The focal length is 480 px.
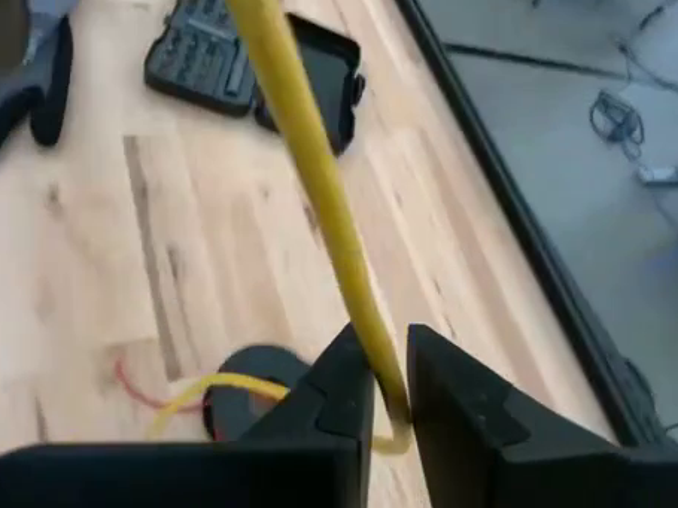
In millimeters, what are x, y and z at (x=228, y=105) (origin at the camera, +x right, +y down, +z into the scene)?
(-94, -127, 413)

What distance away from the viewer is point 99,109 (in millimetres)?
378

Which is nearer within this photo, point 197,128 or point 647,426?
point 197,128

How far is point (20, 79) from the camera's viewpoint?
0.35 meters

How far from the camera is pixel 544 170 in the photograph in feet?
6.59

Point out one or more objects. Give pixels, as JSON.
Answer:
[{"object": "yellow cord", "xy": [333, 212]}]

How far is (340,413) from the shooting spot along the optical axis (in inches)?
2.53

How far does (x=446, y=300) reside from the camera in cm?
42.3

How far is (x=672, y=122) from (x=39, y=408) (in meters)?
3.39

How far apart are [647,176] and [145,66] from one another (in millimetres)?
2543

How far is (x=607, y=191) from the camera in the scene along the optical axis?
2131 millimetres

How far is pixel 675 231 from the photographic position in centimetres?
219.8

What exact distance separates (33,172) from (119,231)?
0.07 metres

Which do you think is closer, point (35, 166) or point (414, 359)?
point (414, 359)

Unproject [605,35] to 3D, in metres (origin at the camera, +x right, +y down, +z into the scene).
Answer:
(1.678, -1.377, 3.002)

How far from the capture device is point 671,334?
181.5 cm

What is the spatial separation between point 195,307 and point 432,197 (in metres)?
0.26
